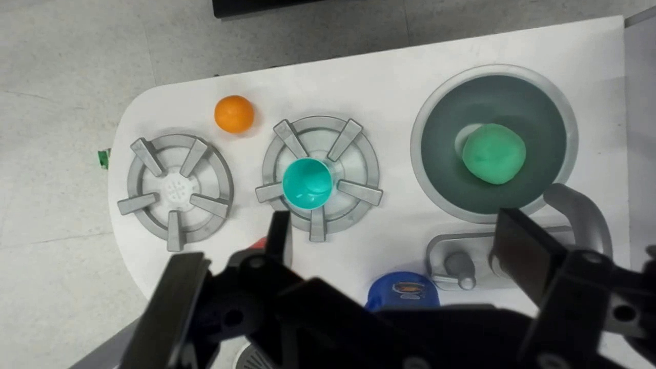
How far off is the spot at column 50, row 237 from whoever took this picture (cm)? About 118.9 centimeters from the camera.
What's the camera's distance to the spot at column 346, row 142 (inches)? The spot at column 346, row 142 sits about 16.3 inches away.
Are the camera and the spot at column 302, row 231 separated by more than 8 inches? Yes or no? yes
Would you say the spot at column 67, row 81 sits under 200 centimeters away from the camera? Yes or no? yes
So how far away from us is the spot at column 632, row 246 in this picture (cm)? The depth is 38.6 centimeters.
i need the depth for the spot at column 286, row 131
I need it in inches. Roughly 16.8 inches from the viewpoint.
